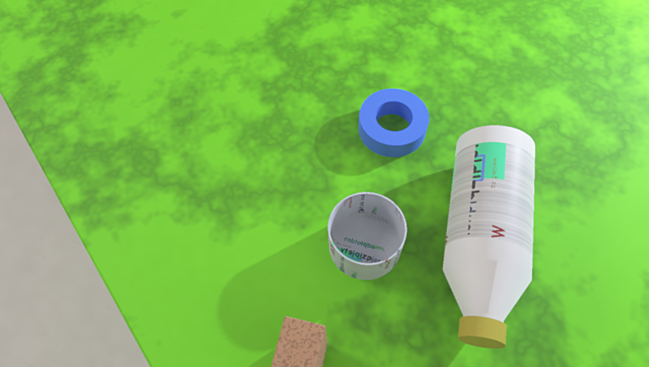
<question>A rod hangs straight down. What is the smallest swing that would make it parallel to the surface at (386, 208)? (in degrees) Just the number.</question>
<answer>0</answer>
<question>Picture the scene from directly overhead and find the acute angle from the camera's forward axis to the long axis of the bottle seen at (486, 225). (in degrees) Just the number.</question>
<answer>15</answer>
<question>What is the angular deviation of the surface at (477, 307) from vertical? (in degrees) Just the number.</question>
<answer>50</answer>
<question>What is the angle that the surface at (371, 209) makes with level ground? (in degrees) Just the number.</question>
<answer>89</answer>
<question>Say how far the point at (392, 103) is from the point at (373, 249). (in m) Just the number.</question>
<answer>0.13</answer>
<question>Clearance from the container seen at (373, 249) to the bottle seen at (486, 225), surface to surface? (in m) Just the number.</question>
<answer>0.03</answer>
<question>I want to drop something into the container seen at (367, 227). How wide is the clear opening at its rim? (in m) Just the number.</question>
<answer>0.05</answer>
